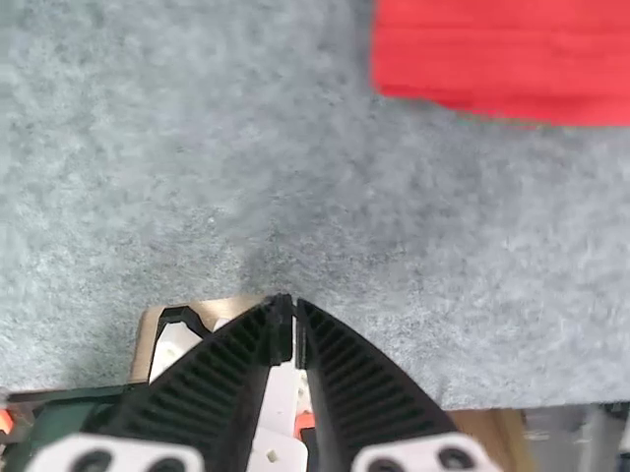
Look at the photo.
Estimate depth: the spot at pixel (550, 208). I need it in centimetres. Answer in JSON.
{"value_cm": 18.4}
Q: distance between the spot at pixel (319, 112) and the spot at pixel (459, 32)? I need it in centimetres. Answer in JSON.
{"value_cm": 5.9}
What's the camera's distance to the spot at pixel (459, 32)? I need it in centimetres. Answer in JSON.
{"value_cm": 13.0}
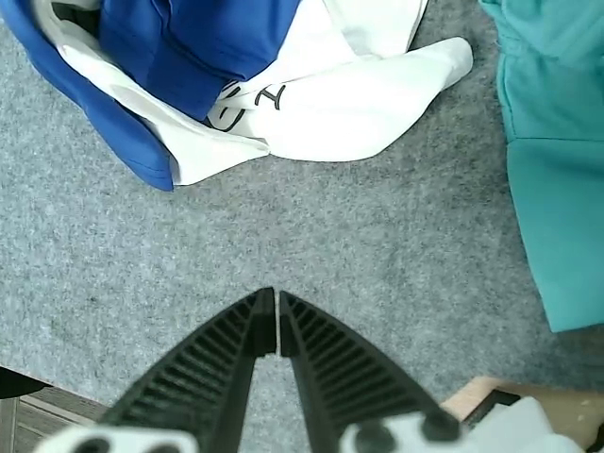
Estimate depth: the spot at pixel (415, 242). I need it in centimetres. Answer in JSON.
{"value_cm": 24.5}
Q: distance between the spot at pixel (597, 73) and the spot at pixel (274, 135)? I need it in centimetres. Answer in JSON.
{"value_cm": 16.8}
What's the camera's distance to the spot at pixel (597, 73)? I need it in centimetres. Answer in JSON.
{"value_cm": 20.7}
